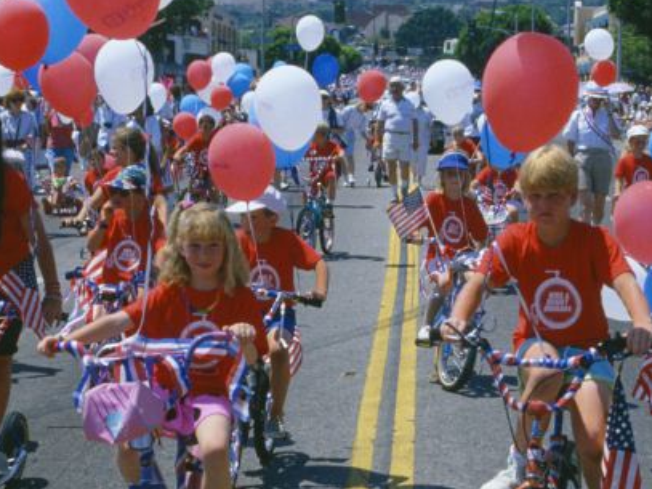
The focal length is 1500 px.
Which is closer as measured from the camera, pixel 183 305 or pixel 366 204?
pixel 183 305

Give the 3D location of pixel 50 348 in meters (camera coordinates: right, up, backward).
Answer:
(-1.07, -0.41, -5.93)

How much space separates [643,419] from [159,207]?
11.7 feet

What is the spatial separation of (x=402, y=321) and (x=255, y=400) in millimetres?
5821

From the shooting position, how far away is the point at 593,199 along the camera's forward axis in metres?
18.4

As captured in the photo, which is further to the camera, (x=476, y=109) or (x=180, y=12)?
(x=180, y=12)

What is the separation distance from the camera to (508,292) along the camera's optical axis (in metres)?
15.8

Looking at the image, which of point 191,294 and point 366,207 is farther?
point 366,207

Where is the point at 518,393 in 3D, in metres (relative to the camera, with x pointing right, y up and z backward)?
(0.74, -0.58, -5.78)

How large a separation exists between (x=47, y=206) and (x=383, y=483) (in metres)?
15.8

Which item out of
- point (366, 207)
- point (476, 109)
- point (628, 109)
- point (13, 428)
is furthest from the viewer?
point (628, 109)

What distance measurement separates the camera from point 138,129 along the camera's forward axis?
36.3 ft

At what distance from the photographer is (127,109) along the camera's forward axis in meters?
8.91

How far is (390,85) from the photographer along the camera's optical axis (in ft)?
78.5

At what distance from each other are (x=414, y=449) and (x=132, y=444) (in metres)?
3.72

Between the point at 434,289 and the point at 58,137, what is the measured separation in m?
20.1

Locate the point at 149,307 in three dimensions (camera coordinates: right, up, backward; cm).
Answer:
(-72, -26, -624)

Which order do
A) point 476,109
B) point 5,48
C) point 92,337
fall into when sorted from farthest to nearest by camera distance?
point 476,109 > point 5,48 > point 92,337

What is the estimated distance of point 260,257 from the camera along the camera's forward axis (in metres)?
9.07

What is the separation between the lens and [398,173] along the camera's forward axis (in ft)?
79.5

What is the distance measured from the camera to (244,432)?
816 centimetres

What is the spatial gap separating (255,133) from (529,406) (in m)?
4.14

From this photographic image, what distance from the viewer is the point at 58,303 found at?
25.6 feet
